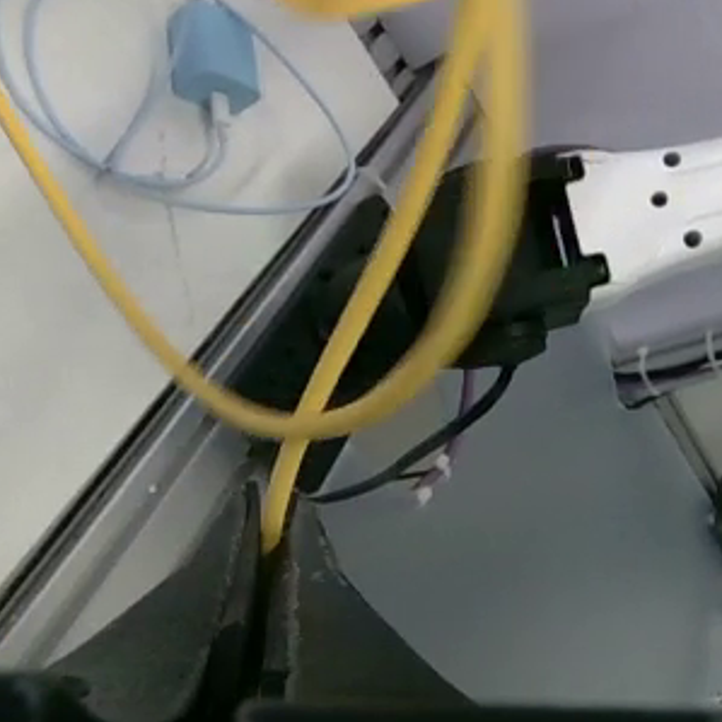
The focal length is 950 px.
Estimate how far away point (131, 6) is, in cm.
47.1
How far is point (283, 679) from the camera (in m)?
0.079
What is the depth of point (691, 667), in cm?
75.4
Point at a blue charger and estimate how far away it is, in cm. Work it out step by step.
Location: (208, 59)
Edges: (214, 1), (214, 95)
Apparent span = 95 - 1 = 94 px
Actual span ≈ 4.9 cm
Distance from the camera = focal length · actual span / apparent span = 950 · 4.9 / 94 = 49.5 cm
